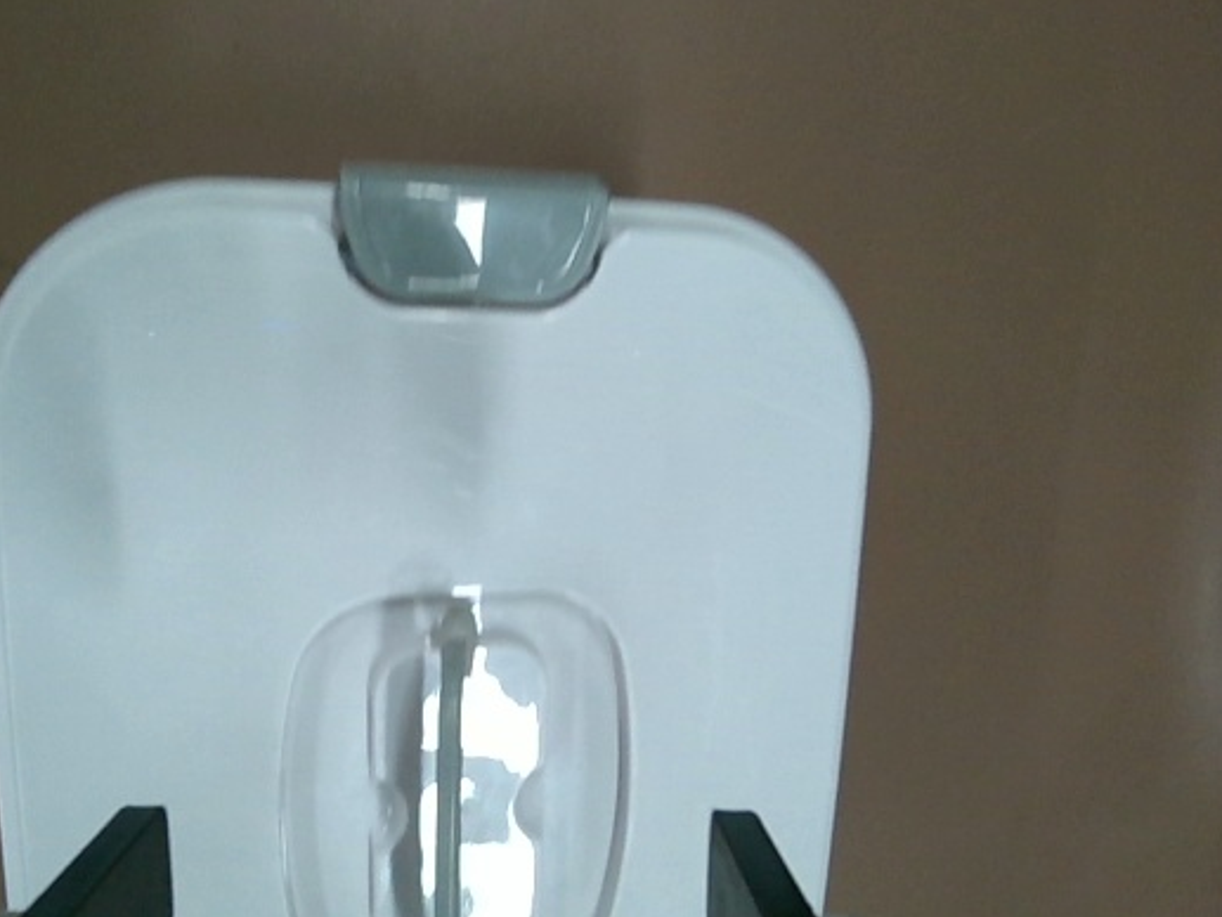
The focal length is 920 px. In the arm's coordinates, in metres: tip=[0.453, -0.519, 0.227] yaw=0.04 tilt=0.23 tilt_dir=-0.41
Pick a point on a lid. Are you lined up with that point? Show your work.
Lid: at (372, 523)
Spot straight below the gripper: (393, 694)
Offset right in the picture ≈ -0.003 m
Offset up in the picture ≈ 0.047 m
Picture right, in the arm's axes = (cos(yaw), sin(yaw)) = (cos(0.04), sin(0.04)) = (0.999, 0.040)
Picture up, in the arm's axes = (-sin(yaw), cos(yaw)) = (-0.040, 0.999)
Move = offset right × picture right + offset up × picture up = -0.003 × (0.999, 0.040) + 0.047 × (-0.040, 0.999) = (-0.005, 0.047) m
Goal = tip + move = (0.453, -0.519) + (-0.005, 0.047) = (0.448, -0.472) m
Length of the move = √((-0.005)² + 0.047²) = 0.047 m
Lined up (within 0.02 m)? 0.047 ≥ 0.02, so no
